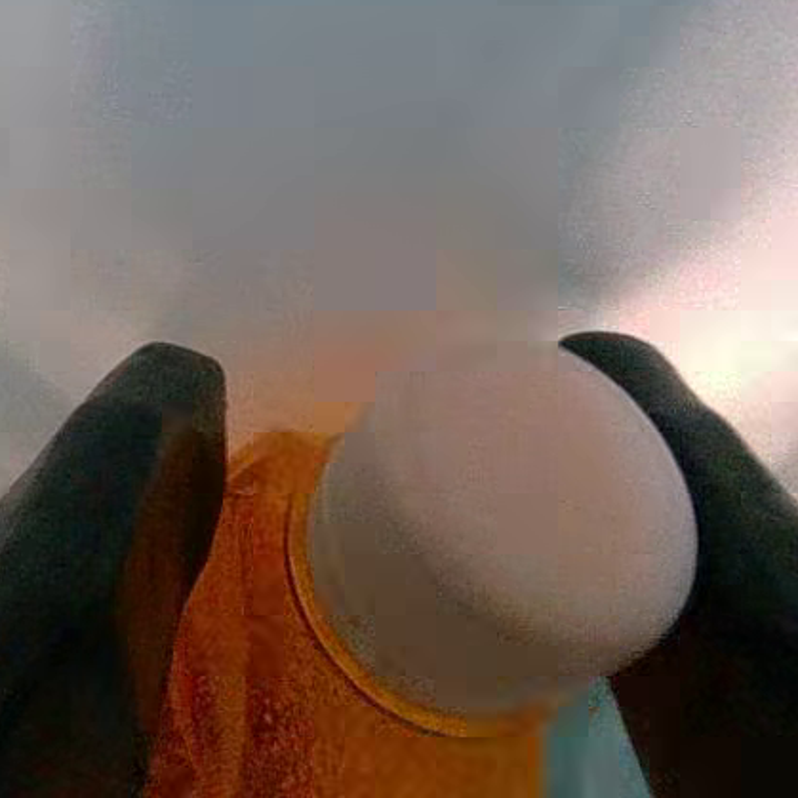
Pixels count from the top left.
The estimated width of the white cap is 3.2 cm.
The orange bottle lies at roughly 7.4 cm from the camera.
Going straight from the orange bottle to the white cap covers 3.2 cm.
